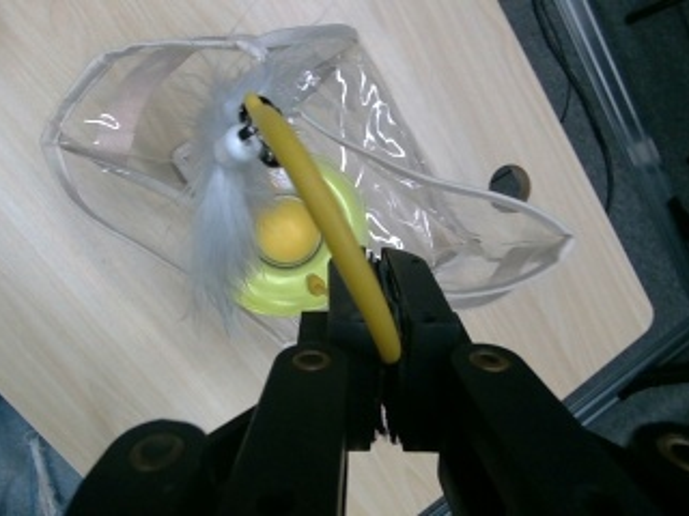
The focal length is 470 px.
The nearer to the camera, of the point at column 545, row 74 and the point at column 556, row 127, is the point at column 556, row 127.
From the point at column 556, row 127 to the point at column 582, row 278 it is 6.7 inches.
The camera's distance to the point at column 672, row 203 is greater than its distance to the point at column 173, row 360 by 33.9 inches.
